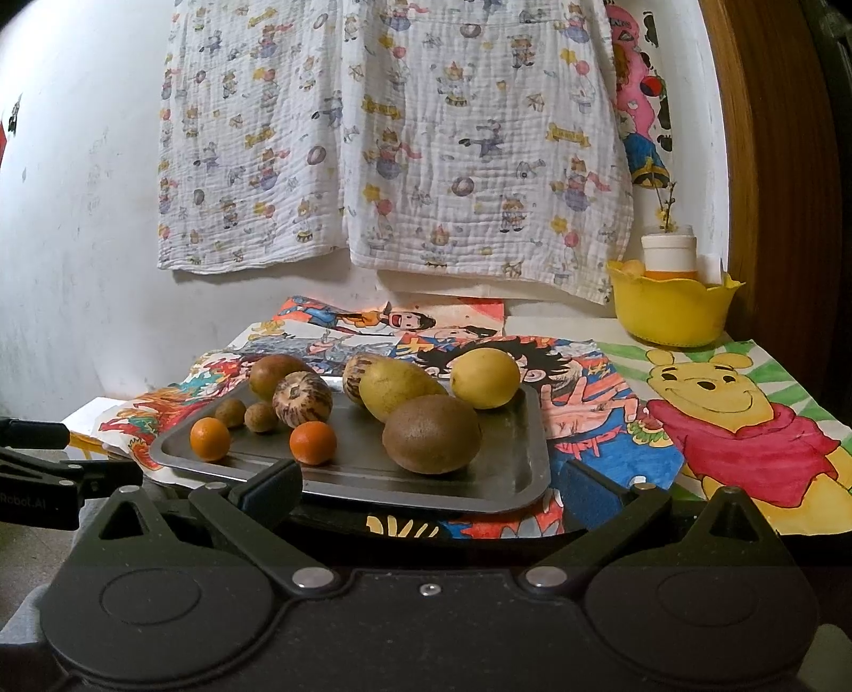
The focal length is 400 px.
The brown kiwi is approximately 0.065 m in width.
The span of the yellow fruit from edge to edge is 0.062 m.
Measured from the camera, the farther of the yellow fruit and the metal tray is the yellow fruit.
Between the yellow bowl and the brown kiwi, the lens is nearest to the brown kiwi.
